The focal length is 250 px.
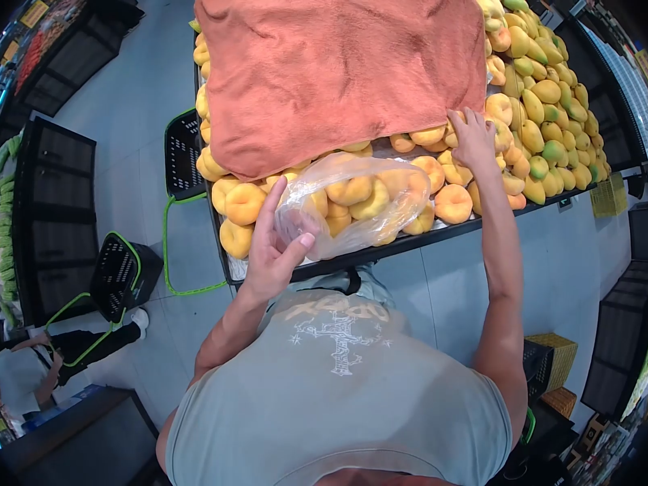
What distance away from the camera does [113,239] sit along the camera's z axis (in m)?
1.109

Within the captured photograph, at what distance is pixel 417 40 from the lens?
301 millimetres

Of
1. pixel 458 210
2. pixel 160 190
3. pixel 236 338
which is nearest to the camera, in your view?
pixel 236 338

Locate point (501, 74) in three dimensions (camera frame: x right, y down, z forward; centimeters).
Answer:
(42.7, -39.8, 37.2)

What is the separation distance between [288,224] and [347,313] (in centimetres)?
14.7

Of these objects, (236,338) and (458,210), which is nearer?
(236,338)

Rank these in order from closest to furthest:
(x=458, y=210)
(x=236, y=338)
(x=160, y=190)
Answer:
(x=236, y=338) → (x=458, y=210) → (x=160, y=190)

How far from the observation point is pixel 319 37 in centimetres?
31.3

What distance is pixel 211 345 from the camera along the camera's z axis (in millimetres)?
337

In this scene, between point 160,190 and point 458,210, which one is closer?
point 458,210

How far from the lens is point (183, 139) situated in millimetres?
1170

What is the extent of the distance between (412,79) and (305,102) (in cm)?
20.3

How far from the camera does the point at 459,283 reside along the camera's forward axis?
1.396 m

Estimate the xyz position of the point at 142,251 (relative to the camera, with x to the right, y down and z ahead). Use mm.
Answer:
(-1198, 59, 1322)

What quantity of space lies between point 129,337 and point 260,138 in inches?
76.36

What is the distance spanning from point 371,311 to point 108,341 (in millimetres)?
2104

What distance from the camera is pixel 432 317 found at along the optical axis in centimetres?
140.6

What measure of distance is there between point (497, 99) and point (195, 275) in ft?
5.927

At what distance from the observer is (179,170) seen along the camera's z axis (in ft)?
3.737

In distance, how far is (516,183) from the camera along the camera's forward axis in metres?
0.435

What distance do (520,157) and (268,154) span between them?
528 mm

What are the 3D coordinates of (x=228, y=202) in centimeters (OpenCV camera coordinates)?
(-18.1, -7.7, 44.4)
